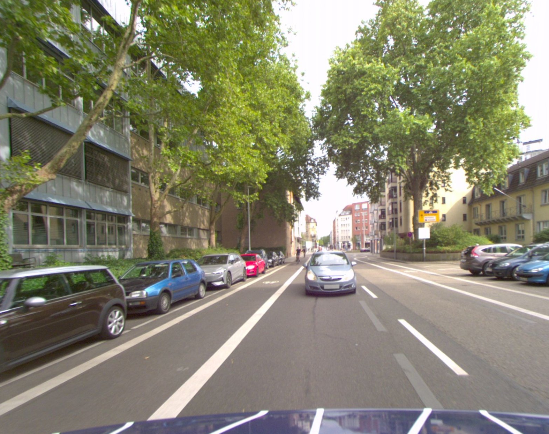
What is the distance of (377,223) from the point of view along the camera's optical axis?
71.7 m

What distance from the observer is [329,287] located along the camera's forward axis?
373 inches

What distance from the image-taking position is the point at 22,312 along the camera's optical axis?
465 centimetres

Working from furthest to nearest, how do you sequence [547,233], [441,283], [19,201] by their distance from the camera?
[547,233], [441,283], [19,201]

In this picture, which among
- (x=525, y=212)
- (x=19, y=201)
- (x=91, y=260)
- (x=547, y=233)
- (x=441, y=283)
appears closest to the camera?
(x=19, y=201)

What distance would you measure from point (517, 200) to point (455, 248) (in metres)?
15.1

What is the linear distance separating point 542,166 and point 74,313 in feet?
136

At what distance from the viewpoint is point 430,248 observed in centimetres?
2883

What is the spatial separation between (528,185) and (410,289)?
1263 inches

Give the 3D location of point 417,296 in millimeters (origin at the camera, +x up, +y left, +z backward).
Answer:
(-2582, -4736, -9628)

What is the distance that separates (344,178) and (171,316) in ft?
115

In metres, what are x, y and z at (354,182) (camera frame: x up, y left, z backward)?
(4.89, -12.07, -45.90)

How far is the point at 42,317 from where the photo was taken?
16.4 ft

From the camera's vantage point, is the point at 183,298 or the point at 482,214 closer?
the point at 183,298

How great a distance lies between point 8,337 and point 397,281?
43.2 feet

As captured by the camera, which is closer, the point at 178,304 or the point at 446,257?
the point at 178,304

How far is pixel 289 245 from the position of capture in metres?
51.6

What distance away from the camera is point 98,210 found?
20.0m

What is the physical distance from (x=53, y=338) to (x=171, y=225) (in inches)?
1088

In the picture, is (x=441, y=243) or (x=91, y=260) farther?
(x=441, y=243)

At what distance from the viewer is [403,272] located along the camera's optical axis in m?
18.6

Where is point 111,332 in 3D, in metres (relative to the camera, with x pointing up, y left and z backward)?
(-2.19, 2.97, -6.27)

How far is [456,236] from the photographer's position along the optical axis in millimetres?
27848
